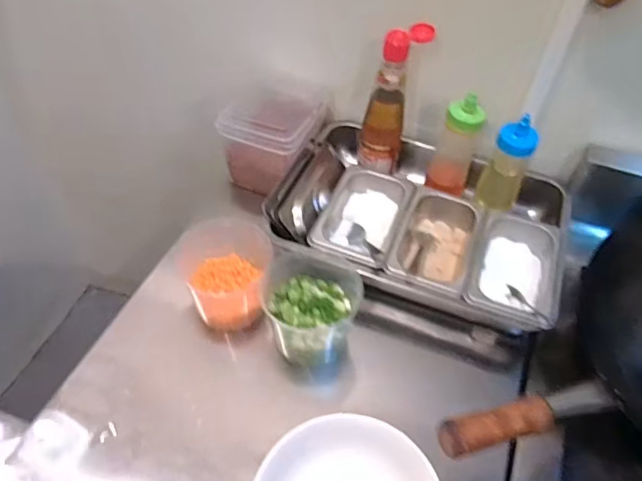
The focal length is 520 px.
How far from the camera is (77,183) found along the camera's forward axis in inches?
57.23

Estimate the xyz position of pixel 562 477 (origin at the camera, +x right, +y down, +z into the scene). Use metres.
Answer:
(0.264, 0.259, 0.553)

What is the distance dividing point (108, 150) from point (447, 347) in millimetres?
1204

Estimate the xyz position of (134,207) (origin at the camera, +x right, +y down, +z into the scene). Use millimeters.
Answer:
(-575, -103, 1611)

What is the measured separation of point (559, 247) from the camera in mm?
686

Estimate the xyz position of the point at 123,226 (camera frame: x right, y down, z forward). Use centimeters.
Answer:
(-60.6, -4.4, 159.9)

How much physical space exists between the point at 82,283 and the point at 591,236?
4.544 ft

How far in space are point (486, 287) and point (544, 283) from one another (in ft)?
0.240

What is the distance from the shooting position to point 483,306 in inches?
24.53

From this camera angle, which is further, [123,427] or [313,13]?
[313,13]

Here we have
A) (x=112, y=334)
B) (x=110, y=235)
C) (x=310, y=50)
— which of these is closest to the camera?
(x=112, y=334)

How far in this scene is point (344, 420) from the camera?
50.9 cm

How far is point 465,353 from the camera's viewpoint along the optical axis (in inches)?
25.92

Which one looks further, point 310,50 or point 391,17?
point 310,50

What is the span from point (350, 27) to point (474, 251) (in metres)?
0.374

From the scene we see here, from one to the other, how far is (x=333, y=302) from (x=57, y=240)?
1117 millimetres

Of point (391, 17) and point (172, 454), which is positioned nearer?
point (172, 454)

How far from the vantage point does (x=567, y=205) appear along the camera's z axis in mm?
732

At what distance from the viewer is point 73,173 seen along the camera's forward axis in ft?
4.697

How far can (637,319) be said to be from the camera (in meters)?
0.635

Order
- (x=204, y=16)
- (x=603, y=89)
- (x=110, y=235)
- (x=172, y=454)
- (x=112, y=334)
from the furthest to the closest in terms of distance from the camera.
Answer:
(x=110, y=235) → (x=204, y=16) → (x=603, y=89) → (x=112, y=334) → (x=172, y=454)

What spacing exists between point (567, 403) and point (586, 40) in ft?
1.462

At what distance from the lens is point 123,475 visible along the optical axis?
54.1 centimetres
